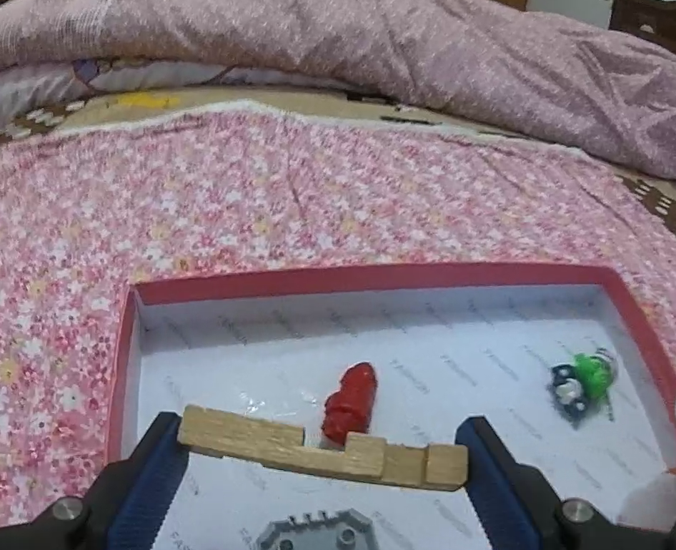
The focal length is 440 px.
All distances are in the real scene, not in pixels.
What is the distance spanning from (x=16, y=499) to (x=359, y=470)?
15.0 cm

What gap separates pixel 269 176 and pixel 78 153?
0.672ft

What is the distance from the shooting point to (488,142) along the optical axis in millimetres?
499

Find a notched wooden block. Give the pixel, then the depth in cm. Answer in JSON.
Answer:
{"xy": [323, 458], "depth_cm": 10.3}

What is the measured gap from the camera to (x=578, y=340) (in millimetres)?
237

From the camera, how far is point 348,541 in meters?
0.143

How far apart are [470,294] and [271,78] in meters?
0.516

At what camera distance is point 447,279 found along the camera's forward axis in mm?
225

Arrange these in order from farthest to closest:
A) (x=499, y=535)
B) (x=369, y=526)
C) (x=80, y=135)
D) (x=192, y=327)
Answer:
(x=80, y=135) > (x=192, y=327) > (x=369, y=526) > (x=499, y=535)

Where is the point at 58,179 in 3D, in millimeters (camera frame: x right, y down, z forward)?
(-246, -89, 327)

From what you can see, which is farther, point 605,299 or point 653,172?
point 653,172

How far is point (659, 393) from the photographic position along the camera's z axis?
20.1cm

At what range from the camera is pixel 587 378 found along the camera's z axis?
20.1 cm

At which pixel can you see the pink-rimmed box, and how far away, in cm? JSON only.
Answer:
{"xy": [374, 275], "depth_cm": 21.4}

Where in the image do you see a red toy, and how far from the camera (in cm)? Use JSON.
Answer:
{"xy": [354, 407], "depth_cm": 17.2}

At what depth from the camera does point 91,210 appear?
0.288 meters

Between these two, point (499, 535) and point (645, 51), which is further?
point (645, 51)

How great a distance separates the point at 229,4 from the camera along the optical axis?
557 millimetres

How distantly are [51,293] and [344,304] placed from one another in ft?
0.541

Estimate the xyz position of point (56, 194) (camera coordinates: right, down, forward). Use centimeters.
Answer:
(-23.2, -7.1, 30.6)
